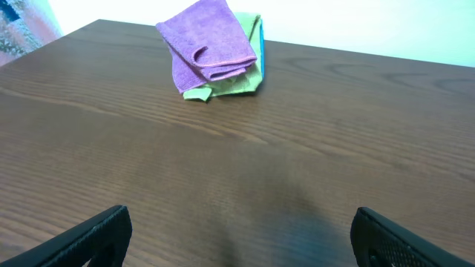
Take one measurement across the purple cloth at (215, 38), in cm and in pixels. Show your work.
True size ~ 12.4 cm
Edge pixels: (172, 61), (240, 26)
Apparent size = sqrt((240 - 172)**2 + (61 - 26)**2) = 76 px
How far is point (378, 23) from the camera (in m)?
0.528
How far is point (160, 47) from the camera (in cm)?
53.6
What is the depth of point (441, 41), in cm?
52.0
